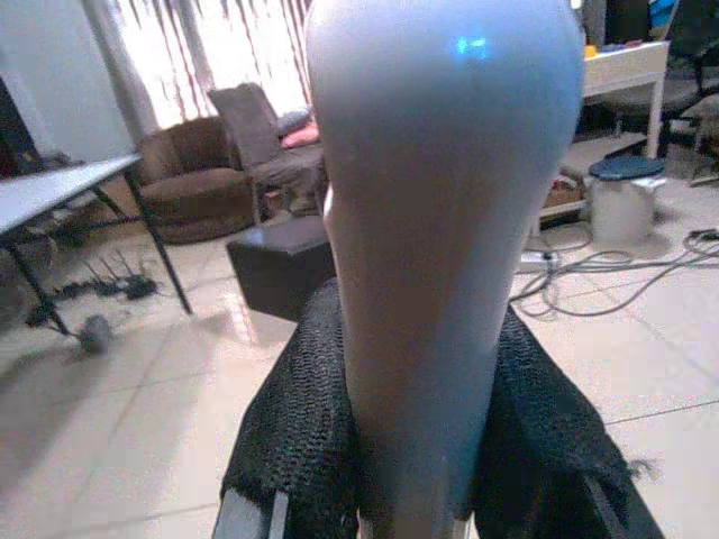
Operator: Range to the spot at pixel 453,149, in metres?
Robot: 0.054 metres
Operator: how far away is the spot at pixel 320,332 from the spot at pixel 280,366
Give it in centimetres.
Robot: 1.7 centimetres
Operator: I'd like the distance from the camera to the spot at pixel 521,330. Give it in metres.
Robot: 0.078 metres
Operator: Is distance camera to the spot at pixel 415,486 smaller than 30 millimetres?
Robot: no
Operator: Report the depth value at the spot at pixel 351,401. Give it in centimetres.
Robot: 6.1 centimetres
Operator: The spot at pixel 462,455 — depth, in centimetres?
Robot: 6.3 centimetres
